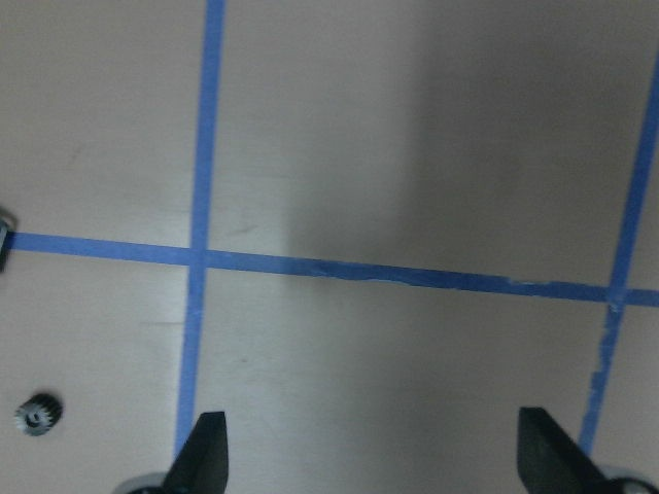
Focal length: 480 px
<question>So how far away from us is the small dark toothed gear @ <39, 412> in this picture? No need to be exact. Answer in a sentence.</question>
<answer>The depth at the small dark toothed gear @ <39, 412> is 28 cm.</answer>
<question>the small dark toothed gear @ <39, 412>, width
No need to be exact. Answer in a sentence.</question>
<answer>Width-wise, the small dark toothed gear @ <39, 412> comes in at 3 cm.</answer>
